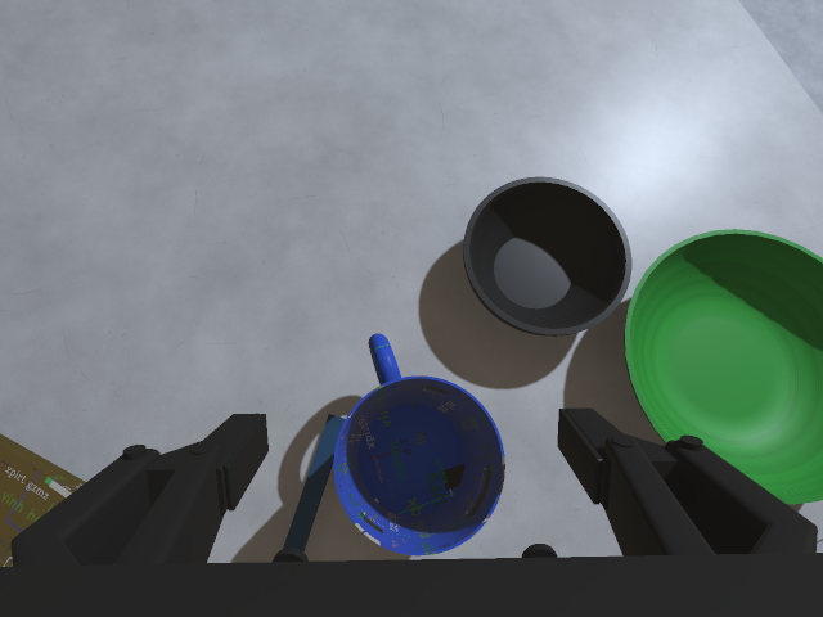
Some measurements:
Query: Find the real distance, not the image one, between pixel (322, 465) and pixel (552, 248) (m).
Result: 0.206
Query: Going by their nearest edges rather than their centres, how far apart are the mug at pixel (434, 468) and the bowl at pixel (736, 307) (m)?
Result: 0.093
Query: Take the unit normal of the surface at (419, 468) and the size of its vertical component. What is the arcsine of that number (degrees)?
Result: 90
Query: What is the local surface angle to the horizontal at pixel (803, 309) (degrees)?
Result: 43
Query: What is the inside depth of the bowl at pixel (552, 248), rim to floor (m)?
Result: 0.033
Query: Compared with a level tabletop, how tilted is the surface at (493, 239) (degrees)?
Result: 41
